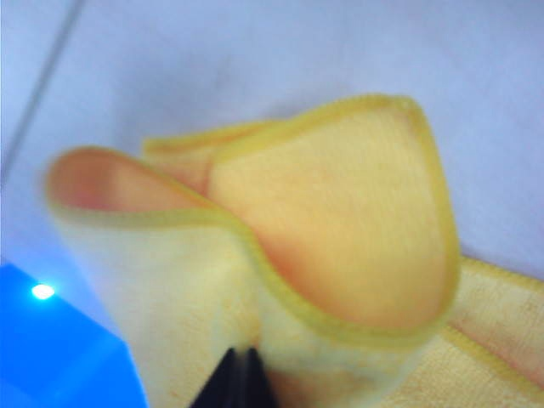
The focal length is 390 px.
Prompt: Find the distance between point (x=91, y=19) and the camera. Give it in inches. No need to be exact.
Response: 5 inches

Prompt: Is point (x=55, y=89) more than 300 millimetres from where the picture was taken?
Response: no

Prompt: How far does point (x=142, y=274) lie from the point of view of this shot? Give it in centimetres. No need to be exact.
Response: 13 centimetres

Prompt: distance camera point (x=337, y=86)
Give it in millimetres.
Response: 132 millimetres

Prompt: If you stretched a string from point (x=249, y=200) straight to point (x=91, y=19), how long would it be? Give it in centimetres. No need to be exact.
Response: 8 centimetres

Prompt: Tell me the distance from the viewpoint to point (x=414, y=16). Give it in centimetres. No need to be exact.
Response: 12 centimetres

